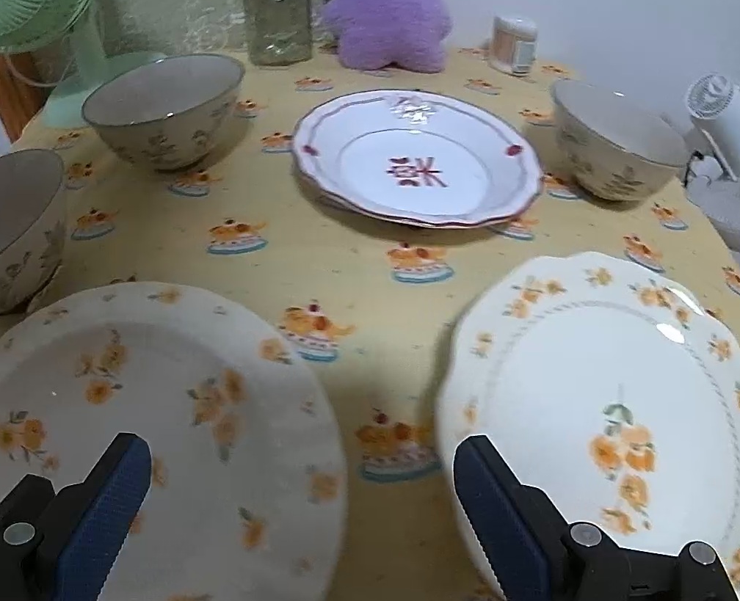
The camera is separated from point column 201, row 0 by 452 millimeters.
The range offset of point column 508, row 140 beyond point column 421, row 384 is 105 millimeters.
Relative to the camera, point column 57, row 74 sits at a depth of 472 millimeters.
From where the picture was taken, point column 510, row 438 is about 196 millimeters away.
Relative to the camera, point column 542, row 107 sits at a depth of 439 millimeters.
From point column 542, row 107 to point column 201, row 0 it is 428 millimeters.
